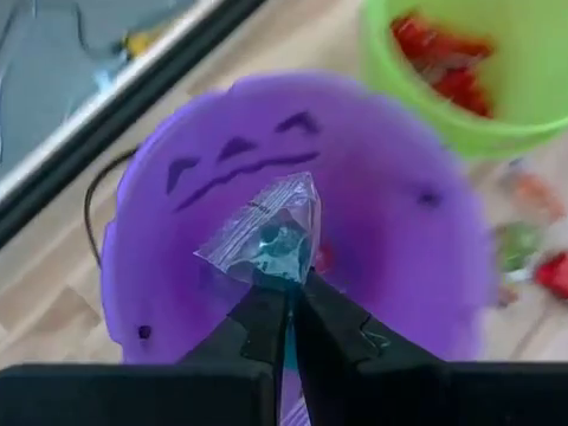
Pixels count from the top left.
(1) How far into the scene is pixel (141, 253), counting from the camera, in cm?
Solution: About 19.6 cm.
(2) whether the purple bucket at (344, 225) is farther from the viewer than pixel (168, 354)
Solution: yes
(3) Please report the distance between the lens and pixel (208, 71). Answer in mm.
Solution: Maybe 322 mm.
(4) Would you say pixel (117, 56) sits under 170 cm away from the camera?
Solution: yes
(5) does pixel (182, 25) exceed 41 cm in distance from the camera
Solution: no
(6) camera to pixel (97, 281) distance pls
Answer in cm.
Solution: About 28.5 cm from the camera.
